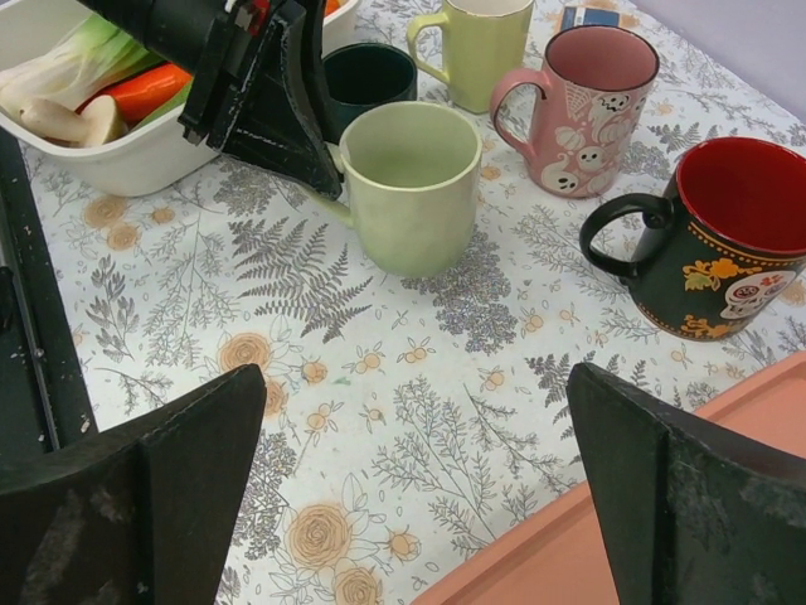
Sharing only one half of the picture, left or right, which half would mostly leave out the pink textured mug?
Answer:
Left
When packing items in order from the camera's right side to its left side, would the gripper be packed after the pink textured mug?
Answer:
Yes
